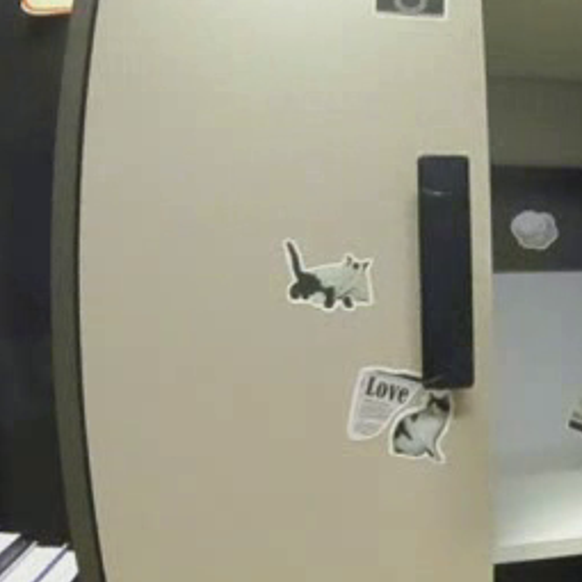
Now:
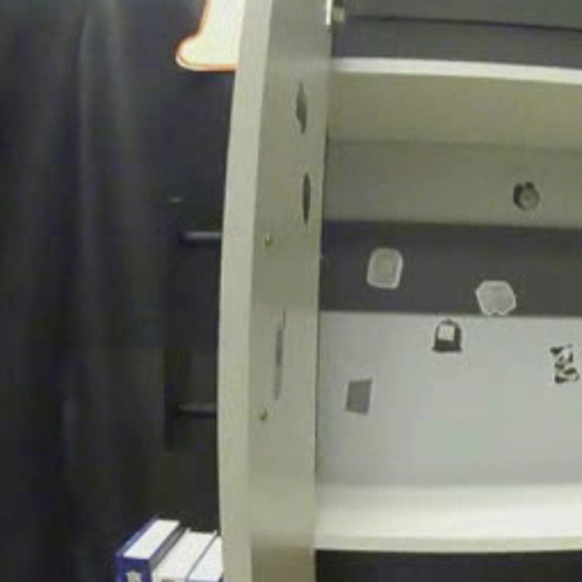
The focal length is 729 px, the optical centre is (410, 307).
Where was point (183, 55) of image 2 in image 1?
[29, 0]
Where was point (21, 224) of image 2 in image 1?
out of view
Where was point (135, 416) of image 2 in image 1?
out of view
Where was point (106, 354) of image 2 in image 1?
out of view
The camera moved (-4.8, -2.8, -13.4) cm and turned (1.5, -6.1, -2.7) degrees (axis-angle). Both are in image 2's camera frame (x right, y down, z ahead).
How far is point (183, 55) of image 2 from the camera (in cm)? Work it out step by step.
Same point in image 1: (29, 0)
Lens distortion: too large to triangulate
Estimated depth ≈ 93.6 cm
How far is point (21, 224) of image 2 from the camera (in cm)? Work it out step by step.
Same point in image 1: out of view, so can't triangulate
Estimated depth ≈ 83.1 cm
